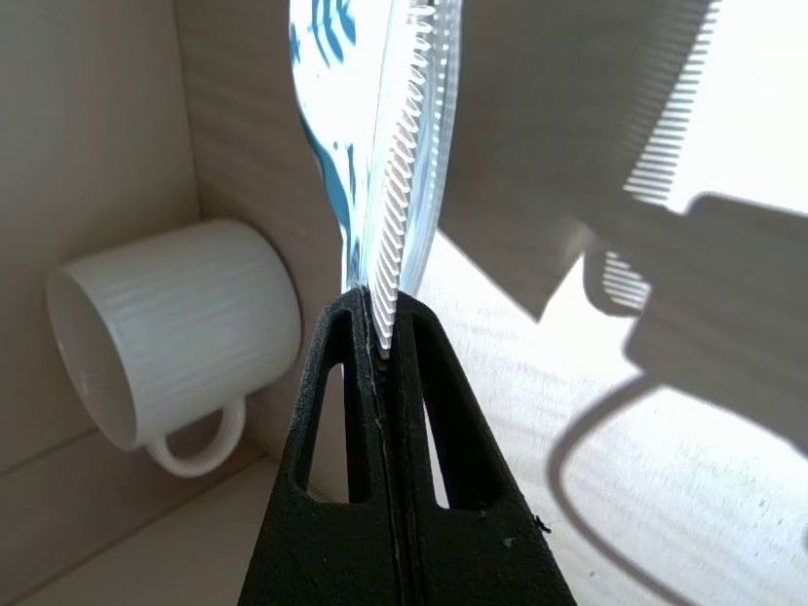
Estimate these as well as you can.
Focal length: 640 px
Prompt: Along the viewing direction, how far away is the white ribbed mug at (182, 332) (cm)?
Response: around 28.0 centimeters

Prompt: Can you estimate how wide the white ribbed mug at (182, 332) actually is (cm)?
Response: around 12.3 centimeters

